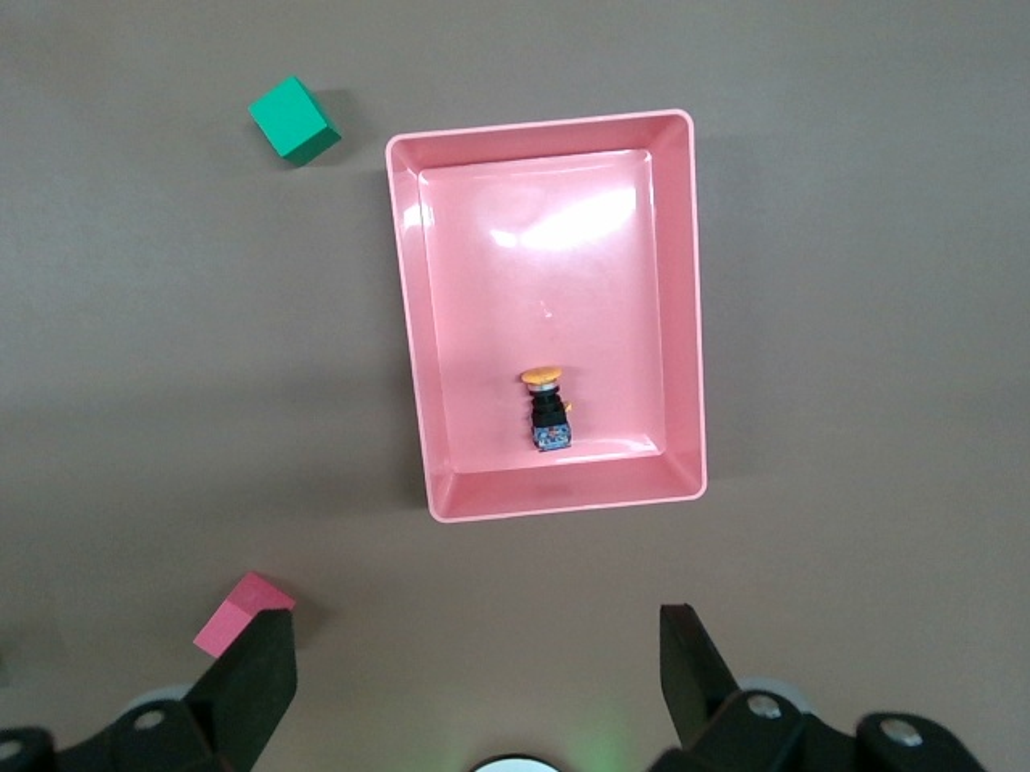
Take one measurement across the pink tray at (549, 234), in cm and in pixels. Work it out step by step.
Real size ≈ 24.3 cm
Opposite edges: (410, 330), (698, 303)
Size in pixels = √((698 − 410)² + (330 − 303)²) = 289 px
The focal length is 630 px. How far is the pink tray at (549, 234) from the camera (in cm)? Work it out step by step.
Depth = focal length × real size / size in pixels = 630 × 24.3 / 289 = 53.0 cm
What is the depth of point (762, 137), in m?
0.571
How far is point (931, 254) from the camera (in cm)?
59.3
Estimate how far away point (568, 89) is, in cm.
56.2
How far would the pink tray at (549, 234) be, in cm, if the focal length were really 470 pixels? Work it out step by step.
Depth = focal length × real size / size in pixels = 470 × 24.3 / 289 = 39.5 cm
